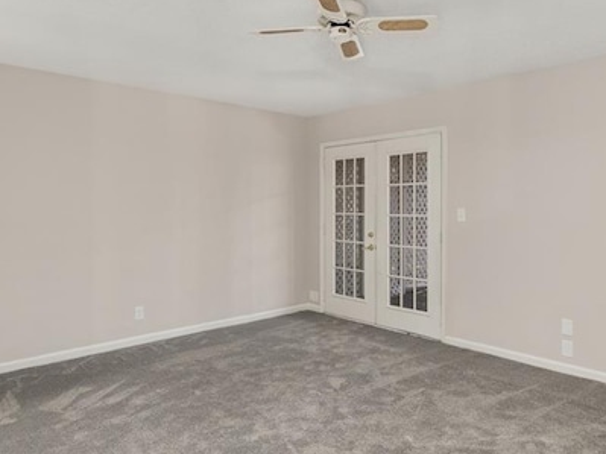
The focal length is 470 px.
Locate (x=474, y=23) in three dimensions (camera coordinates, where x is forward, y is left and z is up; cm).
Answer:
(281, -105, 125)

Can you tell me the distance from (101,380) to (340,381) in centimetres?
179

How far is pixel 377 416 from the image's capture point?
288cm

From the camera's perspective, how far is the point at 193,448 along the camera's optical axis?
254 cm

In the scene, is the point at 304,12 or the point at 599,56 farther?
the point at 599,56

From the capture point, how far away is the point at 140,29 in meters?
2.95

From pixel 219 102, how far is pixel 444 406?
363 centimetres

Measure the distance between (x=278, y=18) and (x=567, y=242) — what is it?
2.74 metres

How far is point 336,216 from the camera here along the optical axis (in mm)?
5606

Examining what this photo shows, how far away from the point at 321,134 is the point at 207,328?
2.63 meters

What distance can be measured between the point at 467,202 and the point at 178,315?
3007mm

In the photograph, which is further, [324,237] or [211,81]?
[324,237]

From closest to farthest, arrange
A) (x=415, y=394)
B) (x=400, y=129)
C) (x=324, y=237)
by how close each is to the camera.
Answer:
(x=415, y=394) → (x=400, y=129) → (x=324, y=237)

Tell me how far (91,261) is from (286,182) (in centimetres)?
238

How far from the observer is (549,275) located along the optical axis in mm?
3724

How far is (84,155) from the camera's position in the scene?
13.4 ft

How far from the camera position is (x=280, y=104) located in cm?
504

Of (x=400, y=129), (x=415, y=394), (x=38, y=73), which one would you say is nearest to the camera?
(x=415, y=394)

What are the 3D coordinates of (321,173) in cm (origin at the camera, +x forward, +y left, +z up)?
(571, -23, 65)

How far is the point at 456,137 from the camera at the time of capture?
4332 millimetres

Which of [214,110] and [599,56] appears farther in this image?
[214,110]

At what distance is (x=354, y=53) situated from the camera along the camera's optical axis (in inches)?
108

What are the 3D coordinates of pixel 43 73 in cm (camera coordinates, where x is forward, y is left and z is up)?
(387, 213, 126)
